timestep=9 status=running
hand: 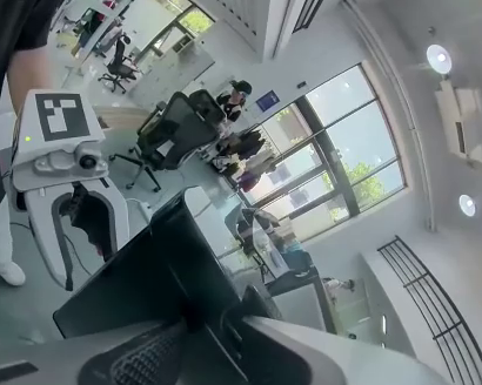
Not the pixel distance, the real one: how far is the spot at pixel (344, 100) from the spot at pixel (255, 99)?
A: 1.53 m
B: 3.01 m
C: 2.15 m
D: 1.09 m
C
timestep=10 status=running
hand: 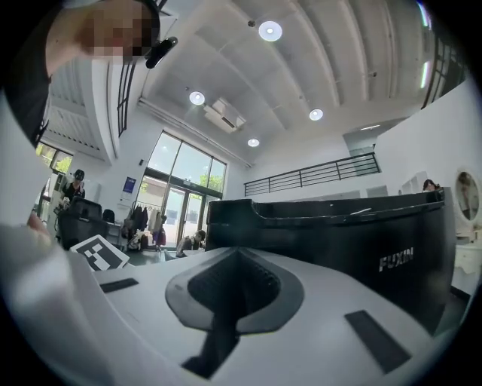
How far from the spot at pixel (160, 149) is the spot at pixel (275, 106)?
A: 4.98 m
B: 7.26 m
A
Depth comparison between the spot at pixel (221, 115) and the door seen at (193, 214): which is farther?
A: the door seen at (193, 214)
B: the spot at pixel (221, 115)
A
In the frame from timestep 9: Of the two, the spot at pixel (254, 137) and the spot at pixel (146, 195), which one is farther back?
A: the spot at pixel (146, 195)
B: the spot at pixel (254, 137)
B
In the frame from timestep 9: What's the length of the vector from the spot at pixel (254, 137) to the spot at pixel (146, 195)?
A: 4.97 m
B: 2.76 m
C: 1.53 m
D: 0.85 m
B
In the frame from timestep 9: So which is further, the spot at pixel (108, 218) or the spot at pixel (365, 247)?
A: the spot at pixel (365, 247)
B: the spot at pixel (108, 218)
A
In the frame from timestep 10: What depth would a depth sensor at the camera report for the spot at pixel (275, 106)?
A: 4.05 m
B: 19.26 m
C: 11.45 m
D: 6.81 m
A
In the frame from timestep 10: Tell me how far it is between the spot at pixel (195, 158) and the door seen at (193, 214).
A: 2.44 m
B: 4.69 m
A
